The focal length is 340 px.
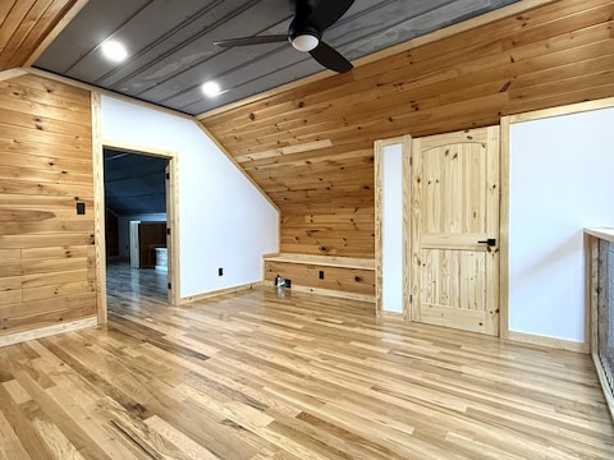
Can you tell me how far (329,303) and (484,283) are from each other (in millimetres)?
1870

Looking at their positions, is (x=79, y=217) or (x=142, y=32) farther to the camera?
(x=79, y=217)

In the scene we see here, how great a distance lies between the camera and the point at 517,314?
10.6 ft

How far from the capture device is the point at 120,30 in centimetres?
242

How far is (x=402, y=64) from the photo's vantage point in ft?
10.0

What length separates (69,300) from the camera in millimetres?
3256

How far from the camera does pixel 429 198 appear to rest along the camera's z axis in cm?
369

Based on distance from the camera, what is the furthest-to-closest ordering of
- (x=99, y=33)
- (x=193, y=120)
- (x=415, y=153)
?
(x=193, y=120)
(x=415, y=153)
(x=99, y=33)

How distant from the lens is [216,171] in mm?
4883

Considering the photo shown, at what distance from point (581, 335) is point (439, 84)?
242 centimetres

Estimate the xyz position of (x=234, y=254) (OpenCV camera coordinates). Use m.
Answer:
(-1.16, 0.39, 5.17)

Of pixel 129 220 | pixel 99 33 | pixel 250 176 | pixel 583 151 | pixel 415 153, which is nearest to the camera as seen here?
pixel 99 33

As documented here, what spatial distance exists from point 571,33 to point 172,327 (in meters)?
4.13

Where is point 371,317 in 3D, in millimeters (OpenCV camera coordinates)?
(712, 1004, 3937)

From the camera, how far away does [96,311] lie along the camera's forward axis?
345cm

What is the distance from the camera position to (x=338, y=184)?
16.2ft

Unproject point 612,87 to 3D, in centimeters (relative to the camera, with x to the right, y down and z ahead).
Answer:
(229, -108, 279)

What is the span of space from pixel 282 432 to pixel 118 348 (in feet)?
6.13

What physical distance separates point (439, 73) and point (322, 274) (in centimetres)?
299

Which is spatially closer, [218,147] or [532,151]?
[532,151]

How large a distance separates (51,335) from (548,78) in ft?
16.2

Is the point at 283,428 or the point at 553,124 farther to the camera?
the point at 553,124

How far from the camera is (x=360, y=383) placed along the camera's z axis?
91.4 inches
